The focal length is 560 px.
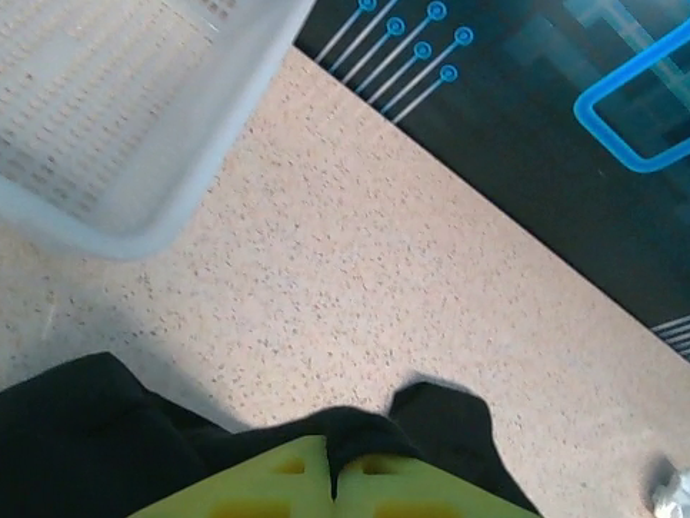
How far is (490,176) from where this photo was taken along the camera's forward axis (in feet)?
2.189

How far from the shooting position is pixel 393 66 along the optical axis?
58.5 centimetres

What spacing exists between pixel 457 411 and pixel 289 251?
0.684ft

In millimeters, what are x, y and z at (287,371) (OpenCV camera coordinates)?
(-44, 85, 422)

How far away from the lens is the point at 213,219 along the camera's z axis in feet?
1.427

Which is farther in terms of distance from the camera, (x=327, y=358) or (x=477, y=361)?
(x=477, y=361)

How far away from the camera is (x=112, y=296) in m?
0.363

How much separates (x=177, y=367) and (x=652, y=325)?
2.308 ft

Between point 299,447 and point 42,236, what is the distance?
32.5 centimetres

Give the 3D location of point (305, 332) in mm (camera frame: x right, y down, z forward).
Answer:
(-32, 59, 445)

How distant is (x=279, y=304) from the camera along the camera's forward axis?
1.448ft

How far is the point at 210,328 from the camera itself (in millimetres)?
397

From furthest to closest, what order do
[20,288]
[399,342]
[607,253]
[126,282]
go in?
1. [607,253]
2. [399,342]
3. [126,282]
4. [20,288]

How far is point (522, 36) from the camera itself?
53.2 cm

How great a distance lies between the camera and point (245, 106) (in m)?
0.355

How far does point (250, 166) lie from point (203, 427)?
22.4 centimetres

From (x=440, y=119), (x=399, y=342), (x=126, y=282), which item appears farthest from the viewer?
(x=440, y=119)

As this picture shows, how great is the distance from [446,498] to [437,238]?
0.538 meters

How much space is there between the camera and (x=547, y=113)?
1.929ft

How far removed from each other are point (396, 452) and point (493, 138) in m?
0.589

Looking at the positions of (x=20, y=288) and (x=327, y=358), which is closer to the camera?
(x=20, y=288)

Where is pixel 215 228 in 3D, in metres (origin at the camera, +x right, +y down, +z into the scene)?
(-0.102, -0.024, 0.433)

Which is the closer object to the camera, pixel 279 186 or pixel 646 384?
pixel 279 186
